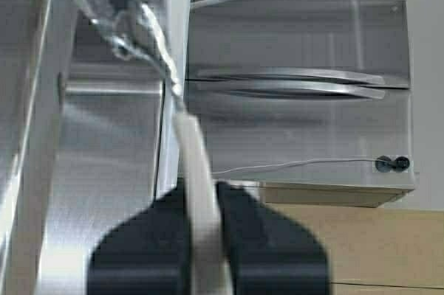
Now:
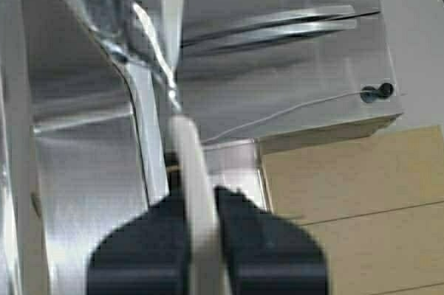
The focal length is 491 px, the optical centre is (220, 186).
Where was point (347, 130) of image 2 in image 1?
[354, 195]
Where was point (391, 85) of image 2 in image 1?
[407, 160]
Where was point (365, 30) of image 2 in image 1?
[388, 103]
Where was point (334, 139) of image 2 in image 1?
[339, 202]
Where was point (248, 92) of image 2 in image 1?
[264, 137]
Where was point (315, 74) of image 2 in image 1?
[332, 133]
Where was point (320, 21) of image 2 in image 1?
[347, 84]
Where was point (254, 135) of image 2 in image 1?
[260, 178]
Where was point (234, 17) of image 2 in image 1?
[264, 64]
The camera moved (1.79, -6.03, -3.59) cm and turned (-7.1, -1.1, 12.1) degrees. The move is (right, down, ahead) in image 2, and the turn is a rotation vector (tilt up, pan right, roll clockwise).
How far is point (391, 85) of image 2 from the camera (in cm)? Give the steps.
Match in image 1: (407, 160)
Lens distortion: small
Without the rotation = (407, 160) rotated by (7.1, 1.1, -12.1) degrees = (405, 57)
Shift in y = 57 - 85 = -28 px
Pixels from centre = 57 - 186 = -129 px
Depth = (focal length · move down - pixels from centre · move ahead) / shift = (491 · (-6.03) - (-129) · (-3.59)) / (-28) = (-2960.73 - 463.11) / (-28) = -3423.84 / (-28) = 122.3 cm
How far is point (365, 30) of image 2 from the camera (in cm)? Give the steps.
Match in image 1: (388, 103)
Lens distortion: small
Without the rotation = (388, 103) rotated by (7.1, 1.1, -12.1) degrees = (376, 2)
Shift in y = 2 - 30 = -28 px
Pixels from centre = 2 - 186 = -184 px
Depth = (focal length · move down - pixels from centre · move ahead) / shift = (491 · (-6.03) - (-184) · (-3.59)) / (-28) = (-2960.73 - 660.56) / (-28) = -3621.29 / (-28) = 129.3 cm
